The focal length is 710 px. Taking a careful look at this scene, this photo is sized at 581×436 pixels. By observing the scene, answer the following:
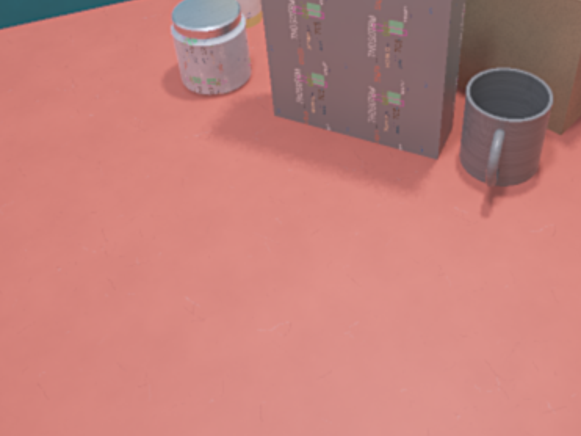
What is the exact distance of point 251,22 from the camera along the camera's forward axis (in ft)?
3.101

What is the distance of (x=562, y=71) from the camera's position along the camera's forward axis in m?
0.708

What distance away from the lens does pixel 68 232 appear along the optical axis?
726mm

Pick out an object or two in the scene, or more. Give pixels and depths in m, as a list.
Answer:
- mug (501,134): 0.659 m
- jar (210,44): 0.794 m

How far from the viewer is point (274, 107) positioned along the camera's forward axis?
81.0 cm

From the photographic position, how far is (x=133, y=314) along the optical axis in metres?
0.656

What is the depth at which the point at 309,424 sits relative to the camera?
0.574 meters

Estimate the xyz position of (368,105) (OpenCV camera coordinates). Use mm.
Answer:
(84, -119, 741)

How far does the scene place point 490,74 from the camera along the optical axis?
0.710 meters

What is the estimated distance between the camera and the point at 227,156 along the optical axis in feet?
2.567
